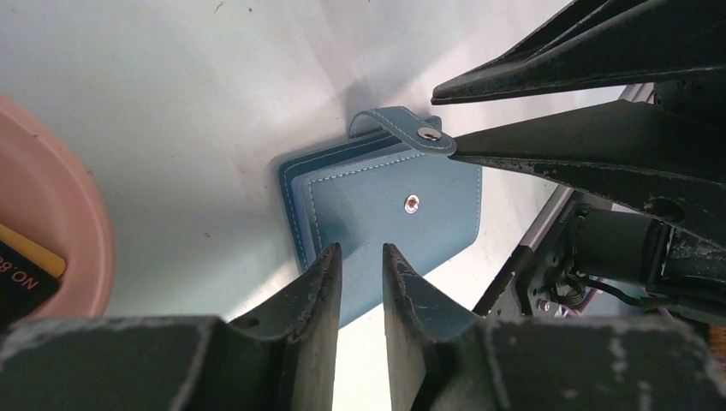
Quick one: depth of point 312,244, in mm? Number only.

144

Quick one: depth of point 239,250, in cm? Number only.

14.0

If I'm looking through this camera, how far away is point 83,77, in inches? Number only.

4.1

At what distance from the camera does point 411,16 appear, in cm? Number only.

18.5

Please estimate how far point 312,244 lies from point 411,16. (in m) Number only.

0.126

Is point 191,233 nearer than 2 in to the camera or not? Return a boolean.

False

